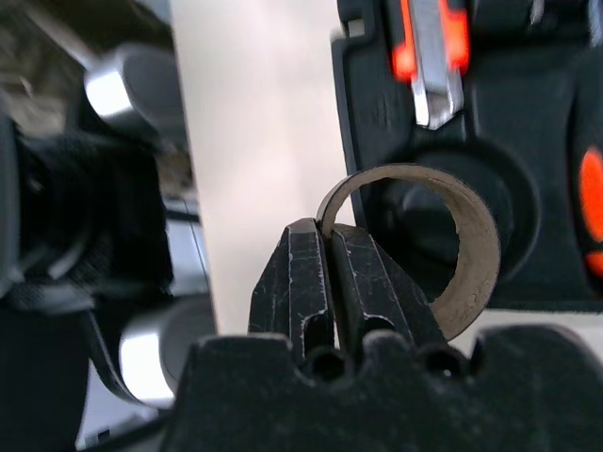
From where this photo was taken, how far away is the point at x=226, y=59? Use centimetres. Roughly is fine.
19 cm
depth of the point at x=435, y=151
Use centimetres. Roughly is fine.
14 cm
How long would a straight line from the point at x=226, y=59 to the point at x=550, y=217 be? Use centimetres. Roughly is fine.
16 cm
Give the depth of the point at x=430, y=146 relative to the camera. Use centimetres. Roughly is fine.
14 cm
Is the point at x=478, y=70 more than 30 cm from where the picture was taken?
no
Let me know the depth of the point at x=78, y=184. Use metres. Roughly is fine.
0.27 m
